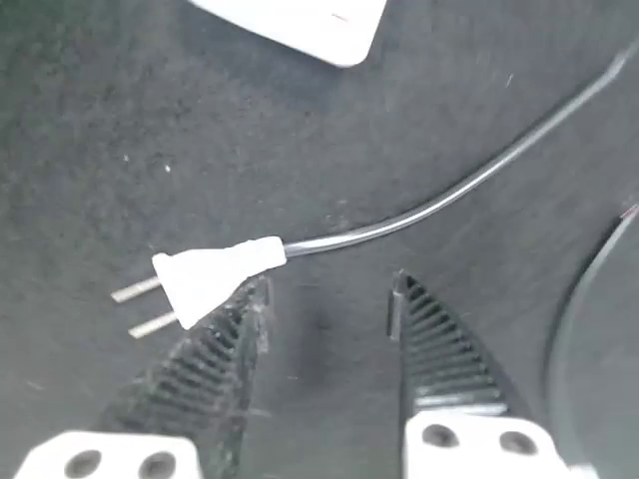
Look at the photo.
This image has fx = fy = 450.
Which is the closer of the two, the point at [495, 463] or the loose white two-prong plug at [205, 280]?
The point at [495, 463].

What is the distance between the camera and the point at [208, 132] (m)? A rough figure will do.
0.14 m.

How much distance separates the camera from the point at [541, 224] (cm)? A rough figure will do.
18 cm.

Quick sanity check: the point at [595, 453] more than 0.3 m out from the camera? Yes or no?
No.

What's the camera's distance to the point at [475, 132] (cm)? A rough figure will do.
16 cm.

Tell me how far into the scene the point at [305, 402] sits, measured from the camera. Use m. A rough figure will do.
0.18 m.

